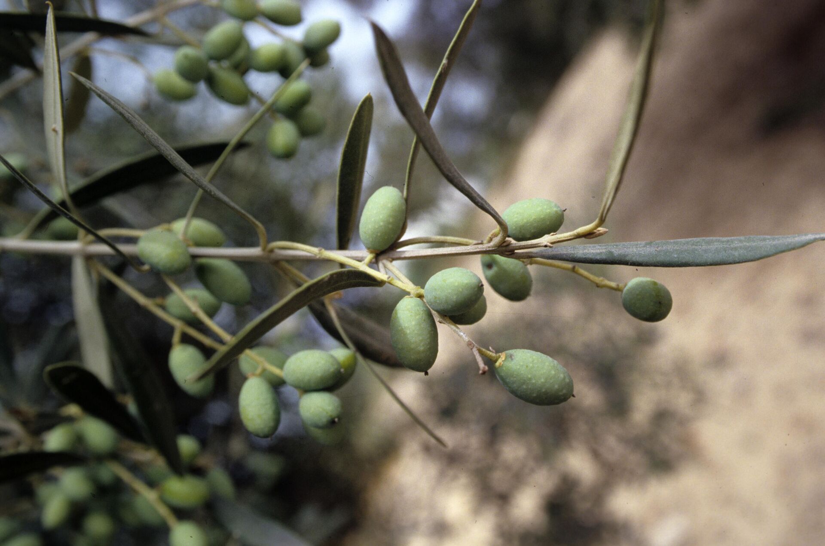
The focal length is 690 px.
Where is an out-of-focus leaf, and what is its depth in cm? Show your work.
Position in the image: (286, 312)
Edges: (190, 378), (362, 271)
Size in the image = sqrt((362 - 190)**2 + (378 - 271)**2) = 203 px
Real size ~ 4.7 cm
Depth = focal length * real size / size in the image = 690 * 4.7 / 203 = 16.0 cm
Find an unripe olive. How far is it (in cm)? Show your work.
Position in the image: (535, 378)
Edges: (502, 363), (572, 393)
Size in the image = sqrt((572 - 502)**2 + (393 - 363)**2) = 76 px
Real size ~ 1.8 cm
Depth = focal length * real size / size in the image = 690 * 1.8 / 76 = 16.3 cm
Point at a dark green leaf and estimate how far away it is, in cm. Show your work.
Position in the image: (423, 123)
Edges: (371, 22), (502, 232)
Size in the image = sqrt((502 - 371)**2 + (232 - 22)**2) = 248 px
Real size ~ 5.1 cm
Depth = focal length * real size / size in the image = 690 * 5.1 / 248 = 14.2 cm
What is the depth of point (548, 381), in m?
0.161
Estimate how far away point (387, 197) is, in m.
0.177
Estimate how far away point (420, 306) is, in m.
0.164
